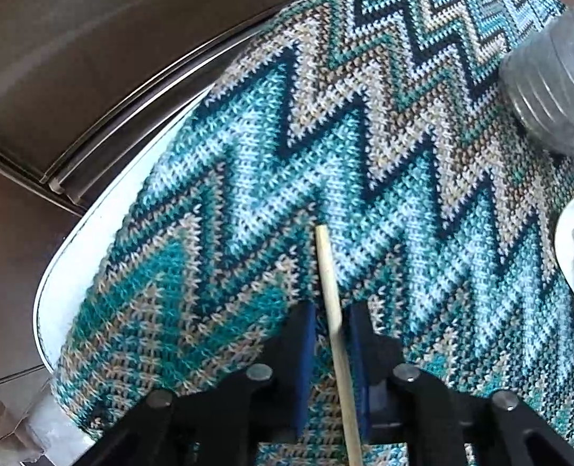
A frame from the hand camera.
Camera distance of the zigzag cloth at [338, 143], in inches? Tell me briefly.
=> The z-distance from the camera to the zigzag cloth at [338, 143] is 5.2 in.
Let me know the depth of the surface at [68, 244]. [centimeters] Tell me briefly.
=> In this image, the depth of the surface at [68, 244] is roughly 11.5 cm.
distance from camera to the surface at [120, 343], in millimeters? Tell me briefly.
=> The distance from the camera to the surface at [120, 343] is 104 mm.
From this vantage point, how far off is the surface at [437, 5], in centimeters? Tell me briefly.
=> Looking through the camera, the surface at [437, 5] is about 16.2 cm away.
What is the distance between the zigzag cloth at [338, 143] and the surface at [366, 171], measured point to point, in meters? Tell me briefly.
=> The zigzag cloth at [338, 143] and the surface at [366, 171] are 0.016 m apart.
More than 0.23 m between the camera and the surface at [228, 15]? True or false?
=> false
